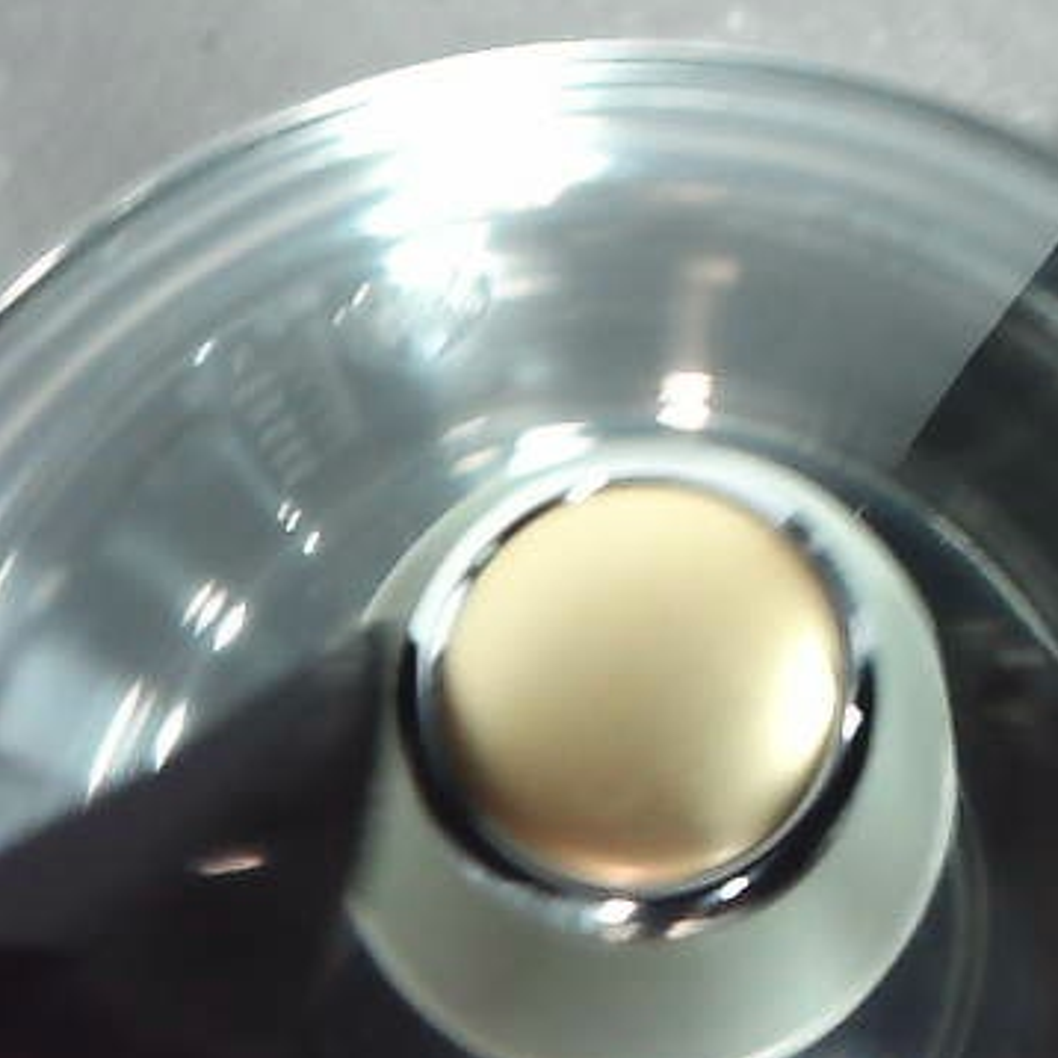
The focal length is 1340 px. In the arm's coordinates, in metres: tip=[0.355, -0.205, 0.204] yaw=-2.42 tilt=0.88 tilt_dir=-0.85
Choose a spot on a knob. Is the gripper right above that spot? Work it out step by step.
Knob: pixel (639, 690)
Going straight down, the gripper lands at: (677, 663)
Gap right in the picture ≈ -0.003 m
Gap up in the picture ≈ -0.005 m
Picture right, in the arm's axes = (cos(yaw), sin(yaw)) = (cos(-2.42), sin(-2.42)) = (-0.751, -0.661)
Picture up, in the arm's axes = (-sin(yaw), cos(yaw)) = (0.661, -0.751)
Move = gap right * picture right + gap up * picture up = -0.003 * (-0.751, -0.661) + (-0.005) * (0.661, -0.751) = (-0.001, 0.006) m
Target = tip + move = (0.355, -0.205) + (-0.001, 0.006) = (0.354, -0.199) m
Length of the move = sqrt((-0.001)^2 + 0.006^2) = 0.006 m
Lined up (within 0.02 m)? 0.006 < 0.02, so yes
